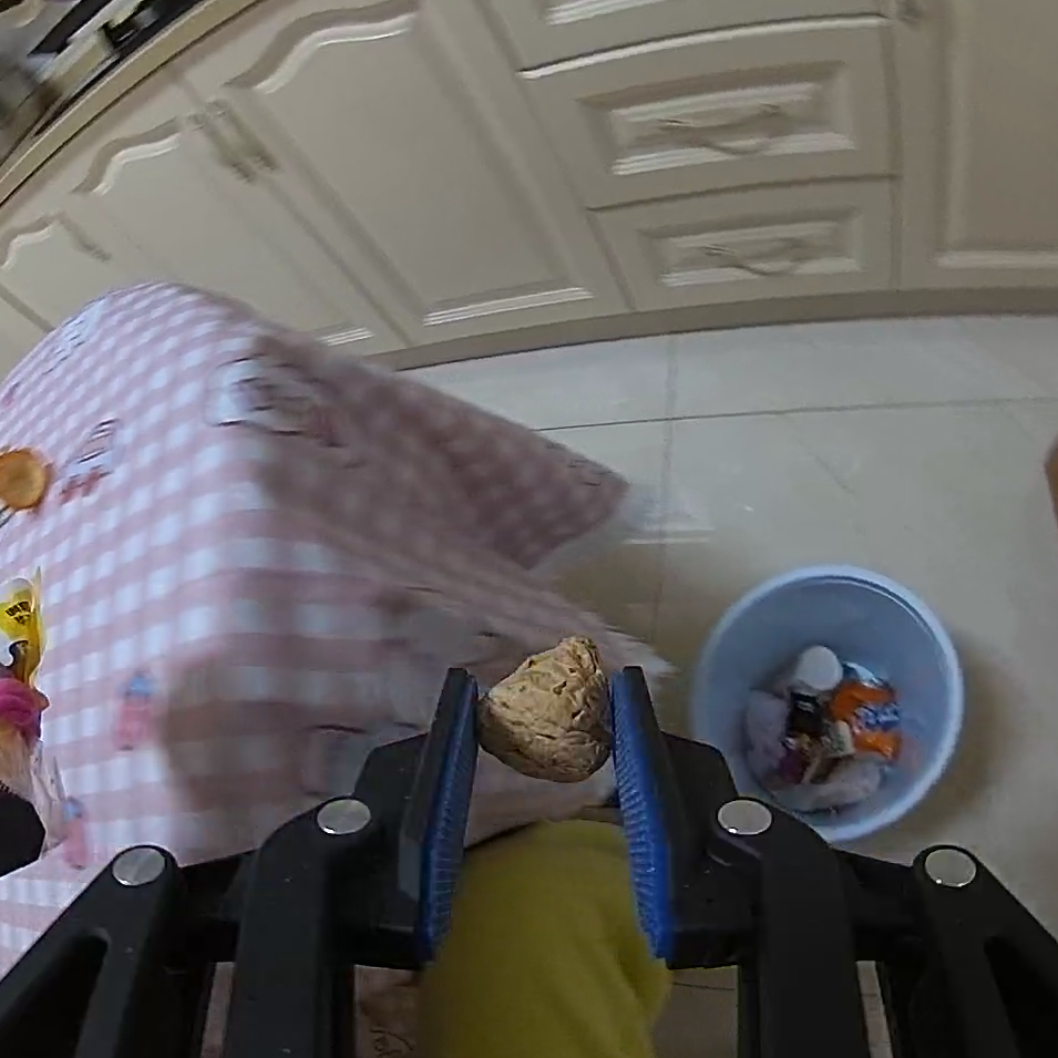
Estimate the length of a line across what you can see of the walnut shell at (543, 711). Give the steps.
True size ≈ 2.3 cm
Endpoints: (541, 654), (546, 779)
Size in the image = sqrt((546 - 541)^2 + (779 - 654)^2) = 125 px
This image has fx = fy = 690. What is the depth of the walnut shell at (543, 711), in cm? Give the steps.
Distance = focal length * true size / size in the image = 690 * 2.3 / 125 = 12.7 cm
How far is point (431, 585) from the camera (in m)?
0.293
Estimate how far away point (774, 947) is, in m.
0.055
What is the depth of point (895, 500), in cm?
83.4
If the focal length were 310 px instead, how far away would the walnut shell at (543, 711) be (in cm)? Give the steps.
Distance = focal length * true size / size in the image = 310 * 2.3 / 125 = 5.7 cm
